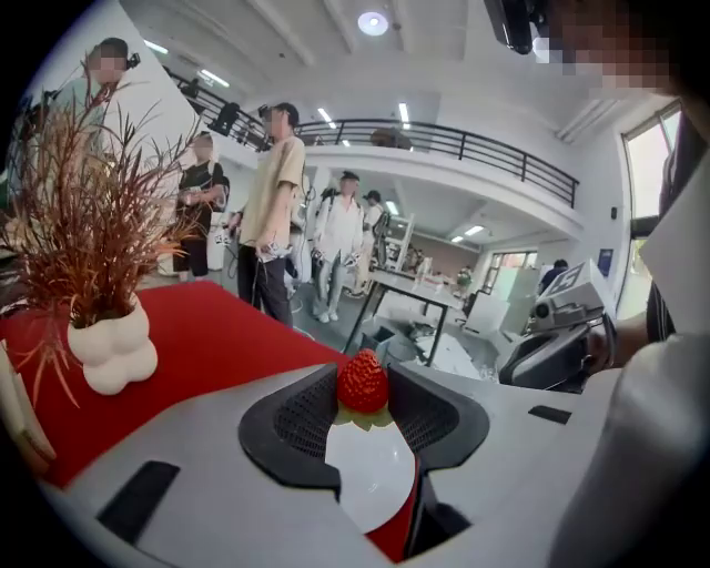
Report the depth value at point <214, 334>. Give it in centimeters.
20.2
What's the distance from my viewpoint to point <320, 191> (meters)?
3.216
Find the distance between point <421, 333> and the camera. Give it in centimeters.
194.3
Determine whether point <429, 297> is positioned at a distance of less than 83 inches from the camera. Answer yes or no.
yes
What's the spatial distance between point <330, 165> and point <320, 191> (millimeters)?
576
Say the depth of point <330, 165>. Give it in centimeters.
303.0
